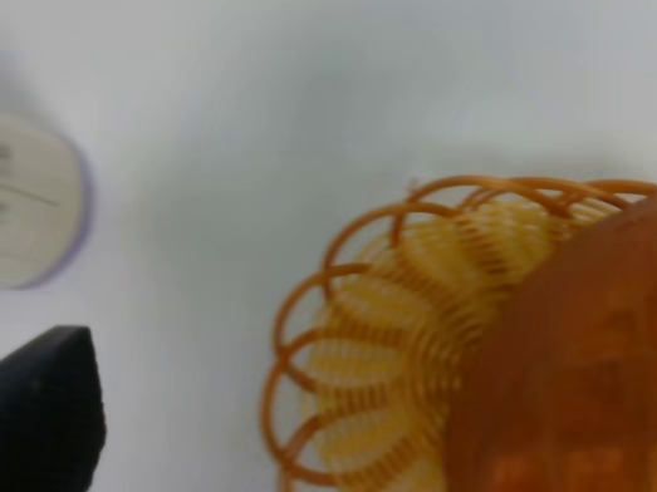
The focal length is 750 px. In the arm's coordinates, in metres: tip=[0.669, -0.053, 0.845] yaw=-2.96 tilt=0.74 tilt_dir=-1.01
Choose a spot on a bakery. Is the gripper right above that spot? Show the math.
Bakery: pixel (614, 354)
Where the gripper would land: (506, 400)
Gap right in the picture ≈ 0.025 m
Gap up in the picture ≈ 0.010 m
Picture right, in the arm's axes = (cos(yaw), sin(yaw)) = (cos(-2.96), sin(-2.96)) = (-0.984, -0.181)
Picture up, in the arm's axes = (-sin(yaw), cos(yaw)) = (0.181, -0.984)
Move = gap right × picture right + gap up × picture up = 0.025 × (-0.984, -0.181) + 0.010 × (0.181, -0.984) = (-0.023, -0.014) m
Target = tip + move = (0.669, -0.053) + (-0.023, -0.014) = (0.646, -0.067) m
Length of the move = √((-0.023)² + (-0.014)²) = 0.027 m
Lined up (within 0.02 m)? 0.027 ≥ 0.02, so no
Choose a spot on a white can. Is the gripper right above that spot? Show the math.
White can: pixel (38, 203)
Where the gripper would land: (506, 400)
Gap right in the picture ≈ -0.179 m
Gap up in the picture ≈ 0.075 m
Picture right, in the arm's axes = (cos(yaw), sin(yaw)) = (cos(-2.96), sin(-2.96)) = (-0.984, -0.181)
Picture up, in the arm's axes = (-sin(yaw), cos(yaw)) = (0.181, -0.984)
Move = gap right × picture right + gap up × picture up = -0.179 × (-0.984, -0.181) + 0.075 × (0.181, -0.984) = (0.190, -0.041) m
Target = tip + move = (0.669, -0.053) + (0.190, -0.041) = (0.859, -0.094) m
Length of the move = √(0.190² + (-0.041)²) = 0.194 m
Lined up (within 0.02 m)? 0.194 ≥ 0.02, so no
